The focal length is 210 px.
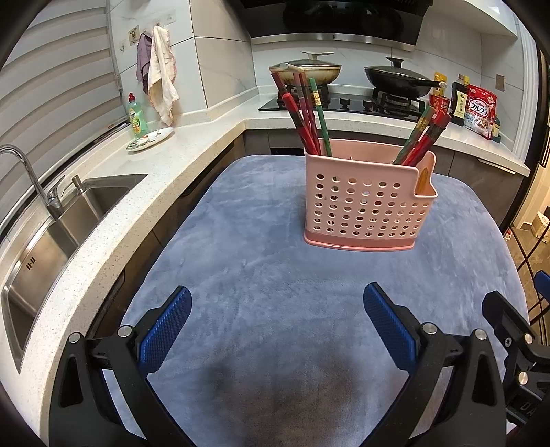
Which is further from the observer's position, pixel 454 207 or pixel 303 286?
pixel 454 207

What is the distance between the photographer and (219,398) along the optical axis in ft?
0.551

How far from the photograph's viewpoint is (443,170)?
0.608 m

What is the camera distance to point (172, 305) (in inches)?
3.42

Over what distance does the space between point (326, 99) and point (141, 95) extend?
2.680 ft

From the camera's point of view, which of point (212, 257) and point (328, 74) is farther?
point (328, 74)

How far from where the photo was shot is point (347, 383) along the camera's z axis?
17.1 cm

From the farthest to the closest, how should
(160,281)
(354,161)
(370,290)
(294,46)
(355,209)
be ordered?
(294,46) → (160,281) → (355,209) → (354,161) → (370,290)

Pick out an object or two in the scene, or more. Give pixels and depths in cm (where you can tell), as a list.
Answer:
- blue-grey cloth [258, 275]: 28.6 cm
- steel sink [52, 234]
- pink perforated utensil holder [368, 203]: 24.7 cm

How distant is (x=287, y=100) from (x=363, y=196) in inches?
5.67

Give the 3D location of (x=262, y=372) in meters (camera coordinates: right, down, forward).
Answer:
(-0.014, 0.164, 0.191)

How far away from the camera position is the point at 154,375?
0.180m

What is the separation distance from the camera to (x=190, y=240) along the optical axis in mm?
347

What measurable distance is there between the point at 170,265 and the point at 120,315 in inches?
5.56

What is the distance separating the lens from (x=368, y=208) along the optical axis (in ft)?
0.828

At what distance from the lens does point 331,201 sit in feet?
0.855

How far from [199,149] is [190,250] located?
0.305m

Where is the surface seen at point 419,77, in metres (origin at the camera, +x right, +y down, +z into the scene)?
(0.567, -0.578, 0.538)
